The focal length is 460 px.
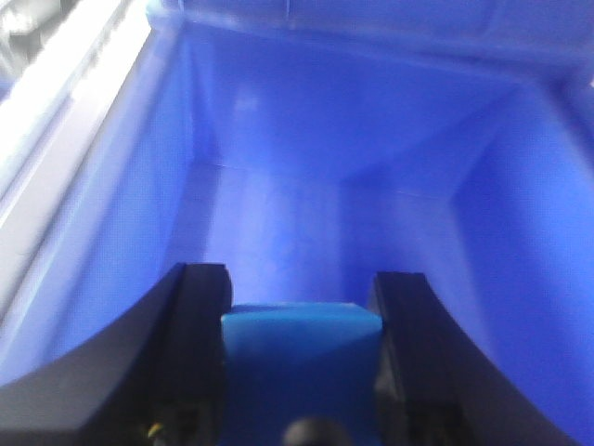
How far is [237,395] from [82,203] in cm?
18.1

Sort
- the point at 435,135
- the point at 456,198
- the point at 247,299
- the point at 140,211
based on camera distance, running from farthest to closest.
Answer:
1. the point at 456,198
2. the point at 435,135
3. the point at 247,299
4. the point at 140,211

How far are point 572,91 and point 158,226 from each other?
1.299ft

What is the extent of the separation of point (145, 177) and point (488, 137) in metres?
0.341

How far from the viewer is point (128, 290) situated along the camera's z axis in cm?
31.9

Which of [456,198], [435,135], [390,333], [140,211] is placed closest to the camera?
[390,333]

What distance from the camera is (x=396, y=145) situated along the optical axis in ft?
1.575

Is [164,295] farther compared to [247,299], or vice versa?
[247,299]

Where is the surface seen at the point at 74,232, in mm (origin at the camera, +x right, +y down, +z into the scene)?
(-107, 16, 232)

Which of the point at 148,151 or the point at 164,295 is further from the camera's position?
the point at 148,151

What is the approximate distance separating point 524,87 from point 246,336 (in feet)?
1.405

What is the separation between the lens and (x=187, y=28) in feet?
1.343

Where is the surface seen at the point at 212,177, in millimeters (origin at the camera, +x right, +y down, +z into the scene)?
(-83, -27, 502)

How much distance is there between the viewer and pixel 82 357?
7.6 centimetres

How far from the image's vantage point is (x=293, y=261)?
0.448 meters

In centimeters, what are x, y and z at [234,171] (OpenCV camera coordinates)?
(-5.9, -3.4, 51.3)

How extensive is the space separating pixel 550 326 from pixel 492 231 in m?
0.115

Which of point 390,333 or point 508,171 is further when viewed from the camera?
point 508,171

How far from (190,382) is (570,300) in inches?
13.47

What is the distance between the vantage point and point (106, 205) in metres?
0.254

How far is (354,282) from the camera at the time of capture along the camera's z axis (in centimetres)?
44.5

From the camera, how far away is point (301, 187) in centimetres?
51.7

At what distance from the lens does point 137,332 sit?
3.31 inches
